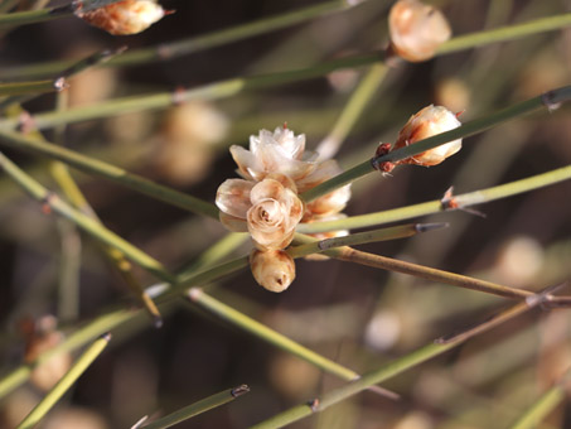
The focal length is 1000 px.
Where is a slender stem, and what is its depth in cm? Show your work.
Location: (276, 338)
Opposite edges: (188, 293), (397, 396)
Apparent size = √((397 - 188)² + (396 - 293)²) = 233 px
Physical size ≈ 3.0 cm
Distance = focal length × physical size / apparent size = 1000 × 3.0 / 233 = 12.9 cm
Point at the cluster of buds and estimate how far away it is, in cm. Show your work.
Location: (276, 199)
Opposite edges: (264, 287), (286, 128)
Apparent size = √((286 - 264)² + (287 - 128)²) = 161 px
Physical size ≈ 1.8 cm
Distance = focal length × physical size / apparent size = 1000 × 1.8 / 161 = 11.2 cm
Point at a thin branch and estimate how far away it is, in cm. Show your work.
Location: (417, 271)
Opposite edges: (296, 239), (533, 294)
Apparent size = √((533 - 296)² + (294 - 239)²) = 243 px
Physical size ≈ 2.6 cm
Distance = focal length × physical size / apparent size = 1000 × 2.6 / 243 = 10.7 cm
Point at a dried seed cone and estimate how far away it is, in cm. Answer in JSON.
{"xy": [426, 130], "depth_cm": 10.7}
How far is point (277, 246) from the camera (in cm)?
10.9
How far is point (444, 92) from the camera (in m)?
0.184
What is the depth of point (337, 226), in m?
0.114
